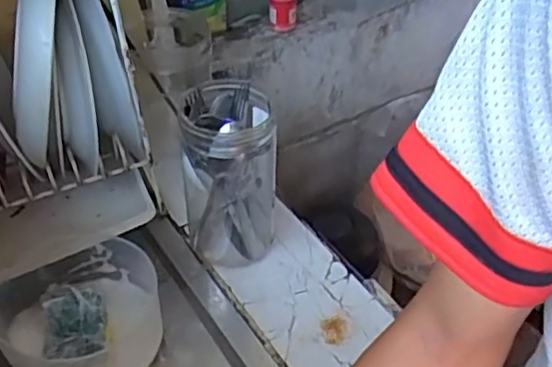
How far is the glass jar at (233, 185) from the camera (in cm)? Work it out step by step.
Endpoints: (223, 79), (235, 268)
Real size ~ 18.5 cm
Size in the image = sqrt((235 - 223)**2 + (268 - 79)**2) = 189 px
Focal length ~ 640 px
Distance = focal length * real size / size in the image = 640 * 18.5 / 189 = 62.6 cm
